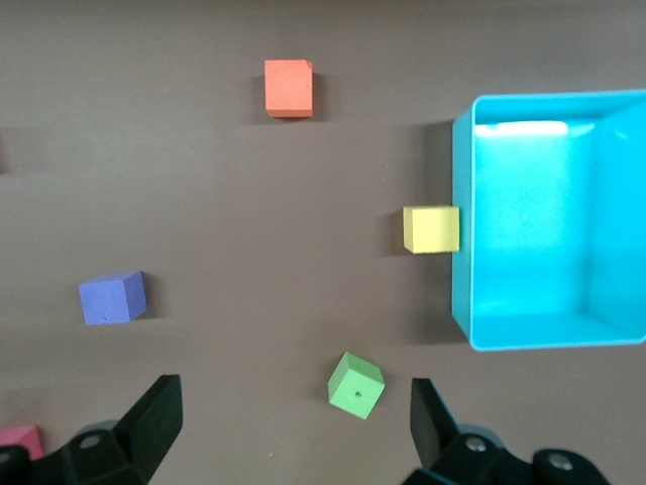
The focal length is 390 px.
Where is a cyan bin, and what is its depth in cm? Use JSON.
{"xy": [535, 329], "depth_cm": 55.3}
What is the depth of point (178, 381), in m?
0.153
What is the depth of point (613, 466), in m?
0.651
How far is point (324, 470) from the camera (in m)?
0.643
